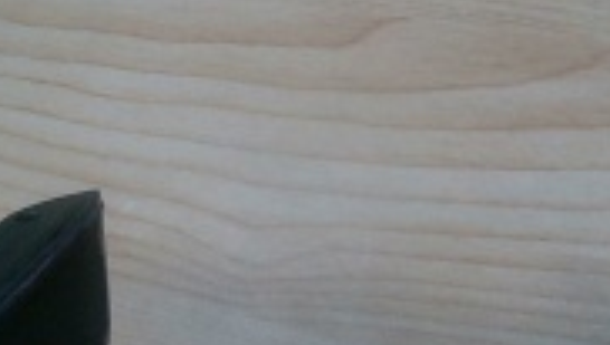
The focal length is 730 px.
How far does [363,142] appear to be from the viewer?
154 mm

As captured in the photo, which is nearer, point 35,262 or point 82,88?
point 35,262

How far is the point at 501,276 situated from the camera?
0.424ft

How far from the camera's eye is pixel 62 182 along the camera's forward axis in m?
0.157

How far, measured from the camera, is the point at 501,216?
138 millimetres

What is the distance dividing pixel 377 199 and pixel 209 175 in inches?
1.40

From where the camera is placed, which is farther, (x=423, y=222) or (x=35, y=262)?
(x=423, y=222)

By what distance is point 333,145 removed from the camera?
154 millimetres

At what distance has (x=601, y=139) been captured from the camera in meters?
0.147

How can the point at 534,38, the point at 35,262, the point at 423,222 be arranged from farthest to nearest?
the point at 534,38
the point at 423,222
the point at 35,262

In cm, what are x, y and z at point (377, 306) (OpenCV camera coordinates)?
(1.3, 2.4, 12.8)

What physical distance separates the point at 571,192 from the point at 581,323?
1.12 inches

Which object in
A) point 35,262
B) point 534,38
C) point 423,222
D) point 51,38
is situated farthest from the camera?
point 51,38

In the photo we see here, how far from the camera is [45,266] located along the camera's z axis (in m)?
0.078

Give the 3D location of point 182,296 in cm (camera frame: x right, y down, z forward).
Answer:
(-2.3, 2.3, 13.4)

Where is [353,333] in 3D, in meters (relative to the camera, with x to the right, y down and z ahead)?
(0.008, 0.028, 0.125)

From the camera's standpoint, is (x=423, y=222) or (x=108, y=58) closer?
(x=423, y=222)

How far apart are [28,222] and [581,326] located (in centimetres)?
8.9

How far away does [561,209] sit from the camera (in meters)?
0.137

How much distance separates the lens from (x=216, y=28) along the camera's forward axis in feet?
0.605

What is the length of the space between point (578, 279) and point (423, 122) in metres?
0.047

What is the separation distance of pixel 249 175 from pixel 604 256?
70 mm
